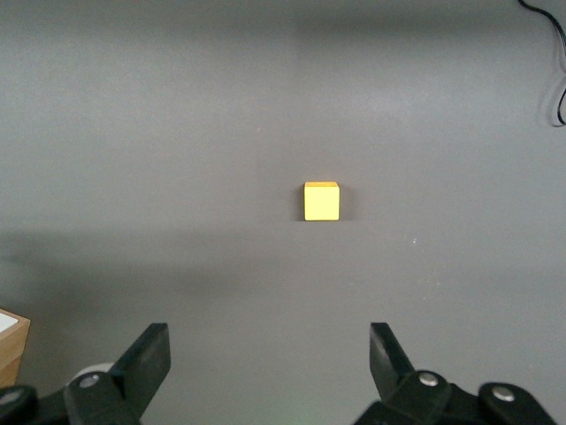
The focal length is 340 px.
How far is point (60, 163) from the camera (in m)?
0.563
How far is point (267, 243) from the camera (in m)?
0.575
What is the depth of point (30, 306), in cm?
62.7
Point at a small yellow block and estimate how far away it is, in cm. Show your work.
Position in the image: (321, 194)
Edges: (304, 200), (339, 200)
Size in pixels = 339 - 304 = 35 px
Real size ≈ 5.0 cm
Depth = focal length × real size / size in pixels = 340 × 5.0 / 35 = 48.6 cm
